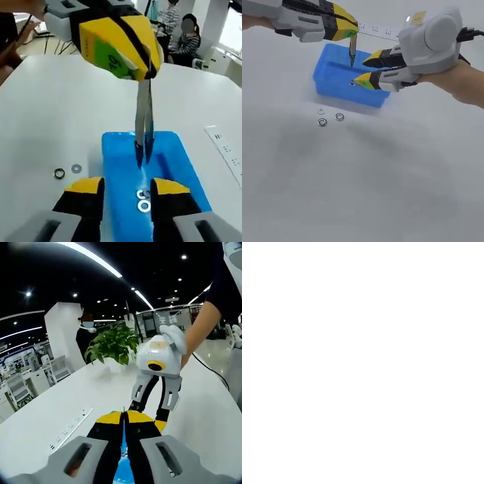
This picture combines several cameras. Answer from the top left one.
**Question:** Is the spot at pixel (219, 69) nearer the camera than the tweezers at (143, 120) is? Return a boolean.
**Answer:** False

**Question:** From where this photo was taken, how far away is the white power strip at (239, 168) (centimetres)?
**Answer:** About 24.4 cm.

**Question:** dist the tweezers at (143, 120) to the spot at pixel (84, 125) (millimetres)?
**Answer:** About 205 mm.

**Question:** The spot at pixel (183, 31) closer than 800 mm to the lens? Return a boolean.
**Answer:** False

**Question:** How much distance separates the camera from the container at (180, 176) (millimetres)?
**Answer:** About 202 mm.

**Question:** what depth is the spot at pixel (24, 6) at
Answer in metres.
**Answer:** About 0.122 m.

